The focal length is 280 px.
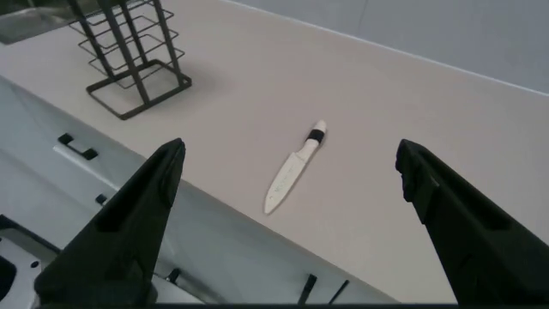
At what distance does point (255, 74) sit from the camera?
50.6cm

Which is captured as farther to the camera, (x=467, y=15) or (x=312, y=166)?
(x=467, y=15)

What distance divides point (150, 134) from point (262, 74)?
0.718ft

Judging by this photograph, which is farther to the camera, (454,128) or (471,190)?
(454,128)

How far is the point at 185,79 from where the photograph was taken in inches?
19.34

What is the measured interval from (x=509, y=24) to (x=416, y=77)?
24.1 cm

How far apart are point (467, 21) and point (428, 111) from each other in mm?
278

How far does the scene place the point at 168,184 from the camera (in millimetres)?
100

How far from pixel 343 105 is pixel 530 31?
43.6 centimetres

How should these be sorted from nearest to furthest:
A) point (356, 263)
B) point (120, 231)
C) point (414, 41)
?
point (120, 231)
point (356, 263)
point (414, 41)

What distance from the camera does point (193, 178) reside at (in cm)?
37.3

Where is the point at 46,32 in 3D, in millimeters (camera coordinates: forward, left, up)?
(573, 466, 250)

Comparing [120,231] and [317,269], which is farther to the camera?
[317,269]

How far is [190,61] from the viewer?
52.6 centimetres

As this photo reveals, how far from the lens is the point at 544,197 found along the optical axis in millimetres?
375

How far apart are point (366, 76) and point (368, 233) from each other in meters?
0.304

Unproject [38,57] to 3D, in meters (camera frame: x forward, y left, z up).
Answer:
(0.518, 0.437, 0.178)

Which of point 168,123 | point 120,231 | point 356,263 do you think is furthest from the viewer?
point 168,123

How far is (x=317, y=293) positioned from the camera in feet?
1.407

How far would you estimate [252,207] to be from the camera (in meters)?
0.352

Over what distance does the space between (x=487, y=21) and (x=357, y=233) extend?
0.552m

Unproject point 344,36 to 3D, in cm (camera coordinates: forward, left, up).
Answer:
(59.7, -15.4, 25.0)

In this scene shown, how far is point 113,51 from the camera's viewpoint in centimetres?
53.9
